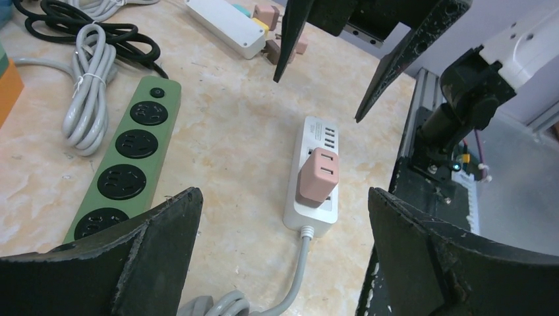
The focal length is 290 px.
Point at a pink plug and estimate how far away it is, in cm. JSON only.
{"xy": [319, 177], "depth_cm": 25.4}
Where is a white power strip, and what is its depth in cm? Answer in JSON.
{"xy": [224, 20], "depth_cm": 47.3}
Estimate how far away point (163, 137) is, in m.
0.287
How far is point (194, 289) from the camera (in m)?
0.232
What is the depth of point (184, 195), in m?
0.128
